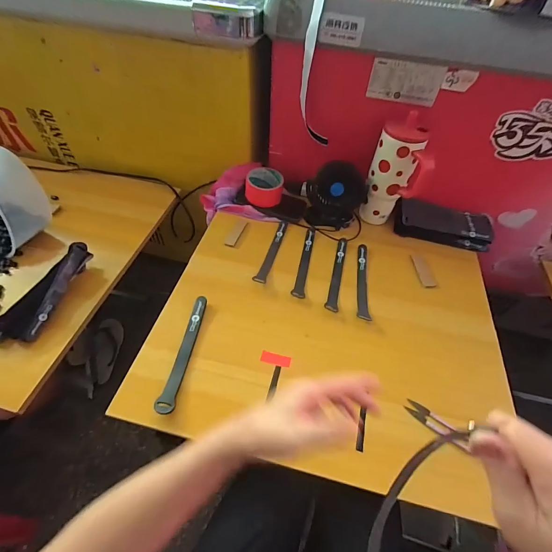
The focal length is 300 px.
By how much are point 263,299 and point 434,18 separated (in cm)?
52.7

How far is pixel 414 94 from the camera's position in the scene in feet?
1.83

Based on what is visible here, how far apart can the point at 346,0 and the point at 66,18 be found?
22.07 inches

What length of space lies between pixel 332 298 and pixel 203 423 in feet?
1.00

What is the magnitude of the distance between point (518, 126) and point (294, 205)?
0.45 metres

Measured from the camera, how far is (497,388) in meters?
0.47

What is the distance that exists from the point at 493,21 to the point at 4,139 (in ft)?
4.13

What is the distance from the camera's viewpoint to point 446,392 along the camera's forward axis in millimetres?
475

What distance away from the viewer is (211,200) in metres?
0.76

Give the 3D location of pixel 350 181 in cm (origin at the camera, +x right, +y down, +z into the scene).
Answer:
(16.4, -20.8, 66.4)

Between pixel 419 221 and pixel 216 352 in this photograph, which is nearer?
pixel 216 352

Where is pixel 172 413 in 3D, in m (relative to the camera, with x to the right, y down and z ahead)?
(-0.151, 0.200, 0.436)

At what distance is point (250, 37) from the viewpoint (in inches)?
21.81

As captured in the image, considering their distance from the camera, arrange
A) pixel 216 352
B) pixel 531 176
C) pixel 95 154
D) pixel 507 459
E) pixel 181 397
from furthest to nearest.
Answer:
pixel 95 154
pixel 531 176
pixel 216 352
pixel 181 397
pixel 507 459

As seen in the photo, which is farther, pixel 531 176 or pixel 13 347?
pixel 531 176

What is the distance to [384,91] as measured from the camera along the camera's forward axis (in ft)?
1.87

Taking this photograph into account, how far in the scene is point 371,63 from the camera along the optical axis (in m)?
0.55

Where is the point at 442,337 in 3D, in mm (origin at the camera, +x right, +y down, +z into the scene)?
(300, 111, 540)

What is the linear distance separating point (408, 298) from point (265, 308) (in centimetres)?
28.3

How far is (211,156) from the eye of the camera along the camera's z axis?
96.0cm

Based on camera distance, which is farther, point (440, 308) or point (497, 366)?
point (440, 308)

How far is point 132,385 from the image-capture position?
449 millimetres

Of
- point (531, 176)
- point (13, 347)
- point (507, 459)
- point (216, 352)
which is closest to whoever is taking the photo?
point (507, 459)
